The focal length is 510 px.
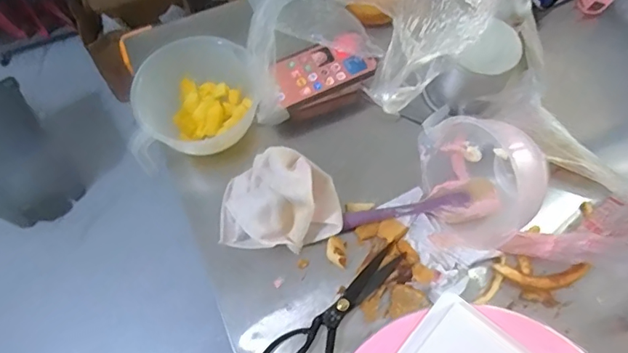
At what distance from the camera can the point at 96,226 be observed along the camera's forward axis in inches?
59.23

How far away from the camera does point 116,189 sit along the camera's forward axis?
1496mm

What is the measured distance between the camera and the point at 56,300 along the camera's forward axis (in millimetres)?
1529

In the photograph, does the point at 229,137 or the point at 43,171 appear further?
the point at 43,171

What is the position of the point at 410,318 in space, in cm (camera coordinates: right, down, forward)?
(9.2, 13.6, 48.7)

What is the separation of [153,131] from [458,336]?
0.423 meters

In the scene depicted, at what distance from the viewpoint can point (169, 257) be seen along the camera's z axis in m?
1.567

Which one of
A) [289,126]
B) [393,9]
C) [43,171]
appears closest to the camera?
[393,9]

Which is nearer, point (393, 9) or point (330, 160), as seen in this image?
point (393, 9)

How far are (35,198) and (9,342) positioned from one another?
1.466 feet

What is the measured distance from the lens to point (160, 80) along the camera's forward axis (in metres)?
0.661

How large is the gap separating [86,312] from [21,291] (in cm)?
19.7

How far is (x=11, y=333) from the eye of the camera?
149.9 cm

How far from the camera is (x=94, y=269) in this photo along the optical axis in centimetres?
153.0

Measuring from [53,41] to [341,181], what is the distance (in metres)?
1.335

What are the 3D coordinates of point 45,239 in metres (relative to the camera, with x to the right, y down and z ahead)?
(-0.781, 0.183, 1.480)

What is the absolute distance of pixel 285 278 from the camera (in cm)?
62.7

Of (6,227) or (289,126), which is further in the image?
(6,227)

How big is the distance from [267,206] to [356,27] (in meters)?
0.277

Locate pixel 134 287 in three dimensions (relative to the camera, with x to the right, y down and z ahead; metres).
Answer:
(-0.550, 0.341, 1.558)

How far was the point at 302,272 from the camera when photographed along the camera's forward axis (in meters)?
0.630

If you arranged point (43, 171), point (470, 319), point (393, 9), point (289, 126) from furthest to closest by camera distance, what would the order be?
point (43, 171) → point (289, 126) → point (393, 9) → point (470, 319)

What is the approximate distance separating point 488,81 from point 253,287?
0.401 meters
